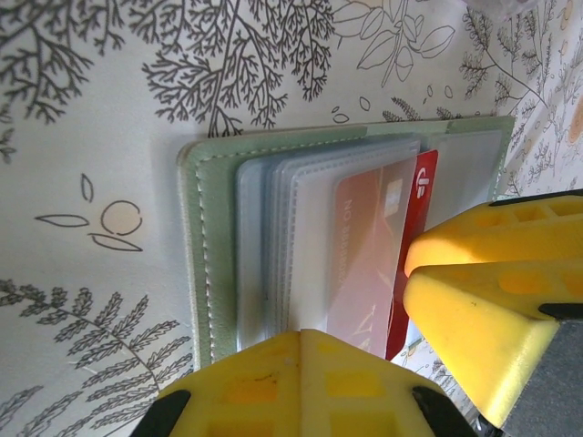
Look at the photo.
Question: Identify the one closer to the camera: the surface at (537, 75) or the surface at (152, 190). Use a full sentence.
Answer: Of the surface at (537, 75) and the surface at (152, 190), the lower depth value goes to the surface at (152, 190).

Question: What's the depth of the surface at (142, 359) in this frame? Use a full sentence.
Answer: Measured from the camera, the surface at (142, 359) is 0.081 metres away.

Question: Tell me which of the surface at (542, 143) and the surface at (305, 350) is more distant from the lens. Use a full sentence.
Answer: Depth comparison of the surface at (542, 143) and the surface at (305, 350): the farther is the surface at (542, 143).

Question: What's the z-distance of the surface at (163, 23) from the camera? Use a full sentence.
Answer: The depth at the surface at (163, 23) is 0.063 metres.

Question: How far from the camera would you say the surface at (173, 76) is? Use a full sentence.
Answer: From the viewpoint of this photo, the surface at (173, 76) is 0.066 metres away.

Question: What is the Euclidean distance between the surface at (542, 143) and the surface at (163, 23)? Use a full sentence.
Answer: The real-world distance between the surface at (542, 143) and the surface at (163, 23) is approximately 0.237 metres.

